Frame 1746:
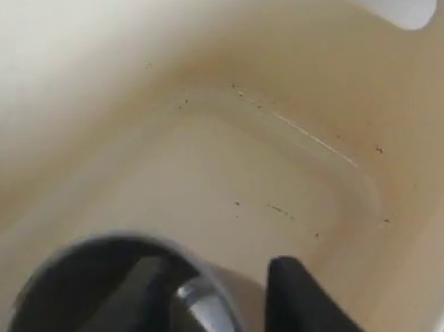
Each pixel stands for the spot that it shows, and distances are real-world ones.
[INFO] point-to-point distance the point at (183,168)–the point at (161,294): 207mm.
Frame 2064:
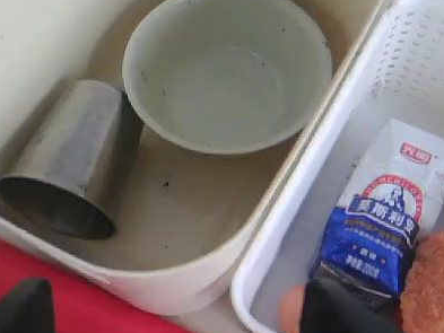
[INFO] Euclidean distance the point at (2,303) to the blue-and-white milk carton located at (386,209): 248mm.
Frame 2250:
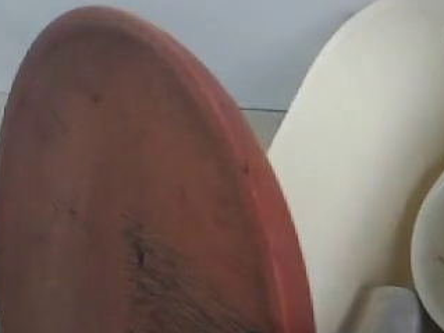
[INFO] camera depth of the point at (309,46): 472mm.
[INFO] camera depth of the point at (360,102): 383mm.
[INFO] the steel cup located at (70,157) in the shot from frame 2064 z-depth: 312mm.
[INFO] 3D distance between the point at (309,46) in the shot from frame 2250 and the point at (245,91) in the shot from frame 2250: 165mm.
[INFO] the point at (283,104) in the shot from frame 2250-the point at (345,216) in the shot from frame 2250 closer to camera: The point at (345,216) in the shot from frame 2250.
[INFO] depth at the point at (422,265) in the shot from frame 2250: 364mm.
